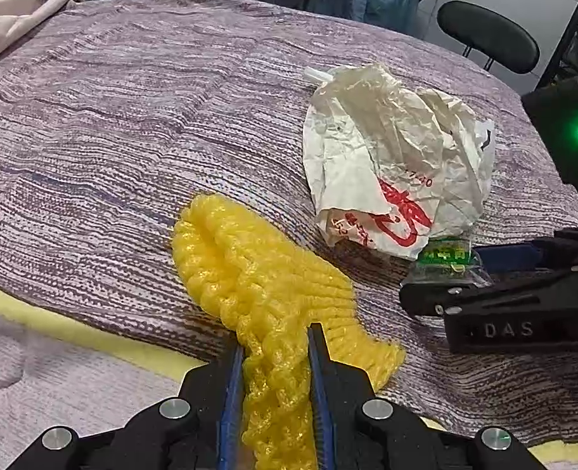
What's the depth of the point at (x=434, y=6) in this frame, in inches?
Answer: About 42.4 in from the camera.
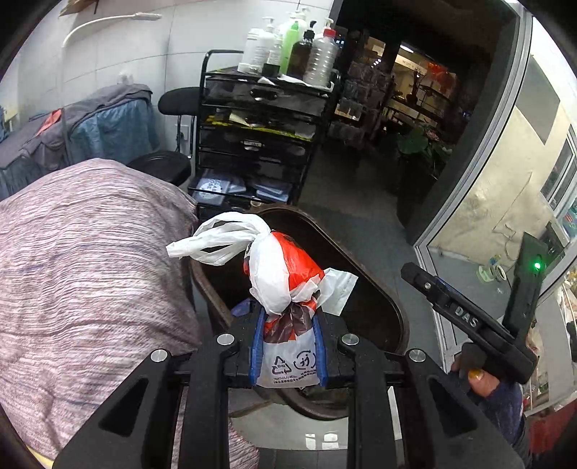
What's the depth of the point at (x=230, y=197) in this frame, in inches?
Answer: About 25.3 in from the camera.
